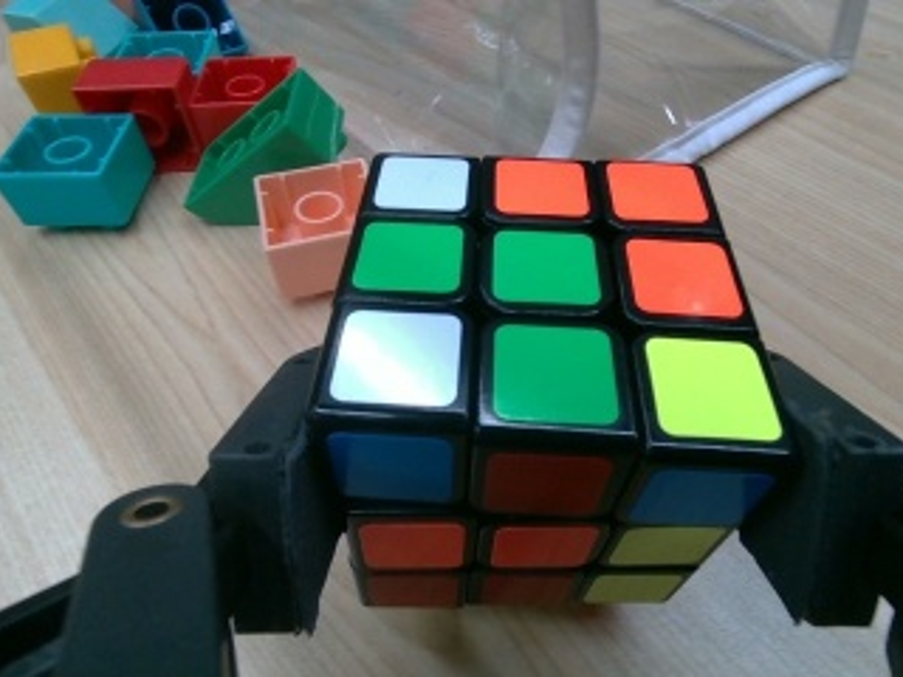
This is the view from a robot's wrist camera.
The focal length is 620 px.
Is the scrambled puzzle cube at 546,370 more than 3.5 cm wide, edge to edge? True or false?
true

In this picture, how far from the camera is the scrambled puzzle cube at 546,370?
roughly 72 mm

